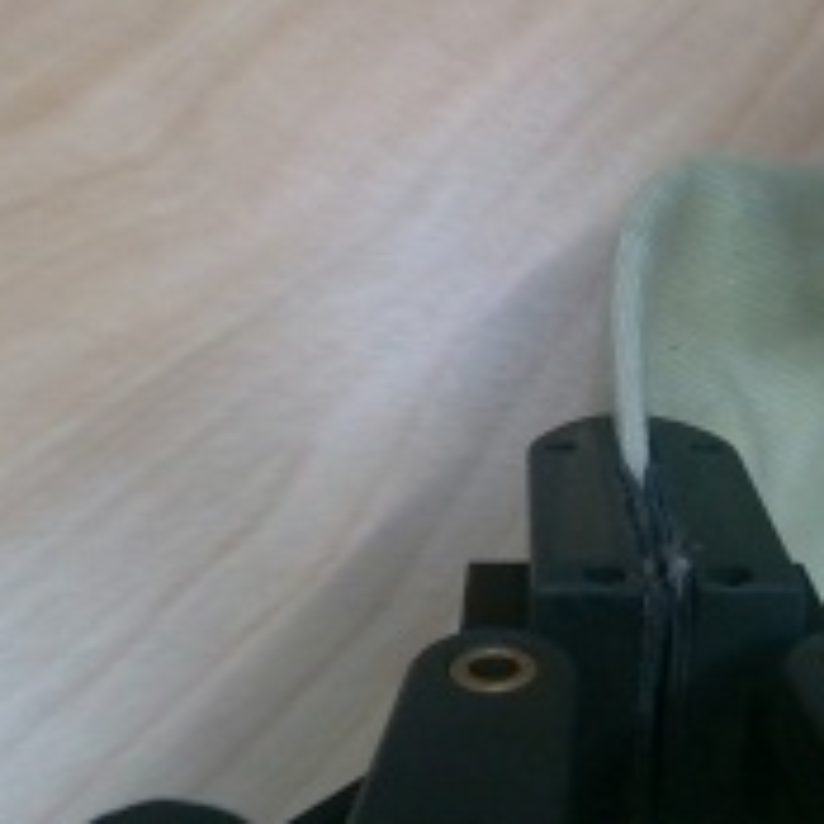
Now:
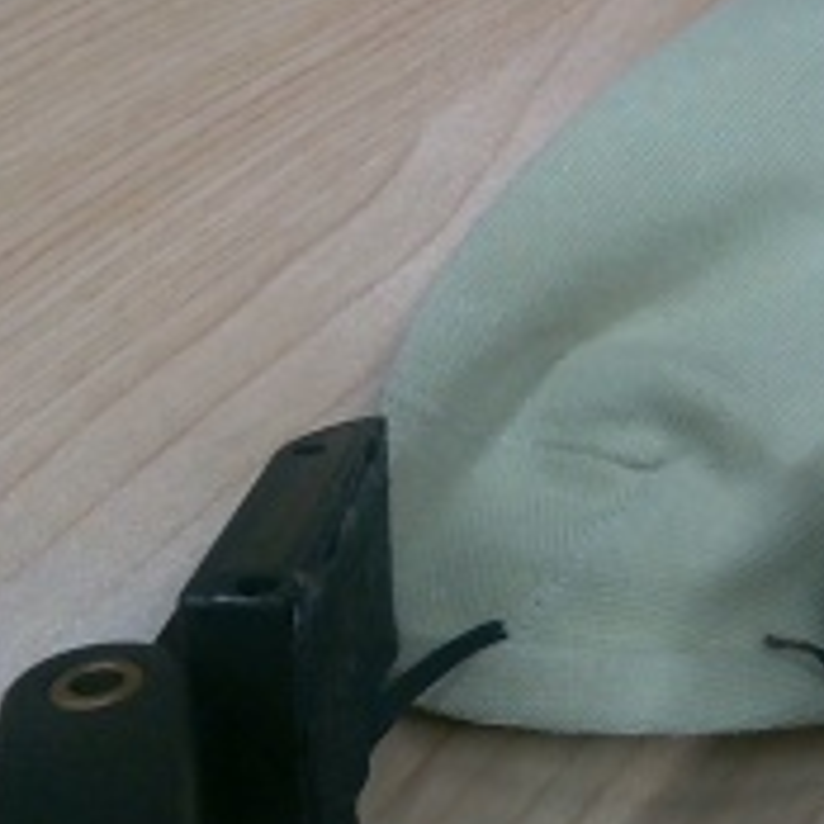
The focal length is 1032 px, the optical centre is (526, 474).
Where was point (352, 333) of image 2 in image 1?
[251, 672]
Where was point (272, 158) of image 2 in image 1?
[162, 463]
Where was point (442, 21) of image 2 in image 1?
[339, 297]
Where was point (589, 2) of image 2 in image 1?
[488, 277]
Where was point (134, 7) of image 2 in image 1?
[10, 274]
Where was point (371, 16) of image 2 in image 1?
[265, 290]
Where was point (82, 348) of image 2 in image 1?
out of view
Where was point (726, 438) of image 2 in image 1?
hidden
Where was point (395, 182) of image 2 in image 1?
[292, 491]
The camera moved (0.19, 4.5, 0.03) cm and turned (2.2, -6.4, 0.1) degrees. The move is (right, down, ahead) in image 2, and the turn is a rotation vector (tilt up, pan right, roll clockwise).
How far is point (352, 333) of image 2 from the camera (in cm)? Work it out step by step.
In image 1: (251, 672)
Lens distortion: small
With the camera's turn undone = (251, 672) rotated by (-2.2, 6.4, -0.1) degrees = (370, 709)
Parallax in y = 709 - 333 = 376 px
Pixels from centre = 709 - 474 = 235 px
Depth = (focal length * move down - pixels from centre * move ahead) / parallax = (1032 * 4.5 - 235 * 0.03) / 376 = (4644 - 7.05) / 376 = 4636.95 / 376 = 12.3 cm
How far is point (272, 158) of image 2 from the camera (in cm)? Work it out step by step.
In image 1: (162, 463)
Lens distortion: small
With the camera's turn undone = (162, 463) rotated by (-2.2, 6.4, -0.1) degrees = (287, 503)
Parallax in y = 503 - 158 = 345 px
Pixels from centre = 503 - 474 = 29 px
Depth = (focal length * move down - pixels from centre * move ahead) / parallax = (1032 * 4.5 - 29 * 0.03) / 345 = (4644 - 0.87) / 345 = 4643.13 / 345 = 13.5 cm
